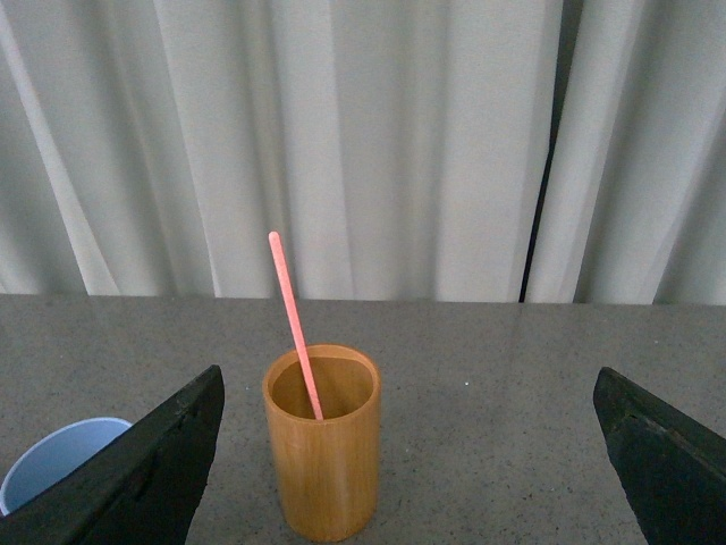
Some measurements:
the holder seen at (324, 449) left or right of hand	Left
lateral gap from the jaws to the blue cup seen at (51, 460)	21.6 centimeters to the left
TCP approach offset of the blue cup seen at (51, 460)	12.0 centimeters
forward distance from the fingertips along the tool axis to the holder seen at (324, 449)	11.8 centimeters
